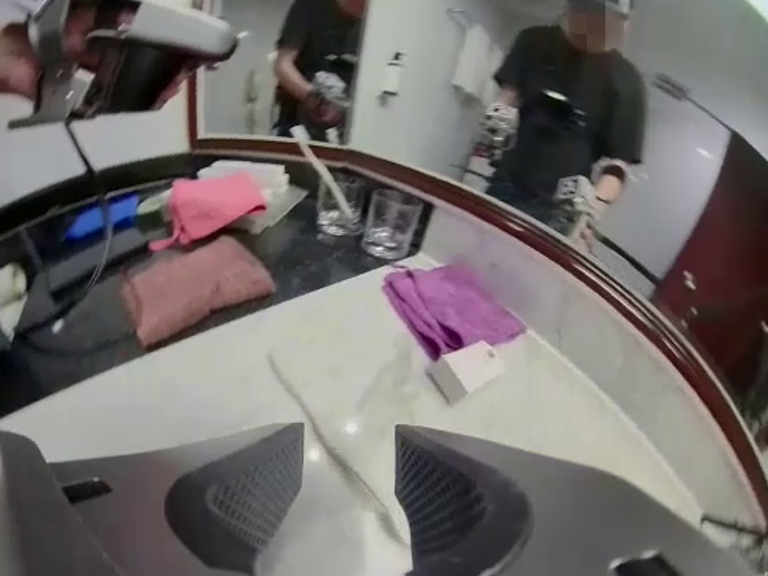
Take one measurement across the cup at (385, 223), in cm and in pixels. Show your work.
Real size ~ 7.4 cm
Endpoints: (368, 219), (414, 231)
Size in pixels = sqrt((414 - 368)**2 + (231 - 219)**2) = 48 px
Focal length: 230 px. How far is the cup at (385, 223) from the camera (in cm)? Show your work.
Depth = focal length * real size / size in pixels = 230 * 7.4 / 48 = 35.5 cm
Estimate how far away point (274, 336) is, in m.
0.22
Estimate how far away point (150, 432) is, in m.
0.13
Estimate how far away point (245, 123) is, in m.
1.27
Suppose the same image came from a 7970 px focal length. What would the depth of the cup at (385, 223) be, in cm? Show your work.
Depth = focal length * real size / size in pixels = 7970 * 7.4 / 48 = 1228.7 cm
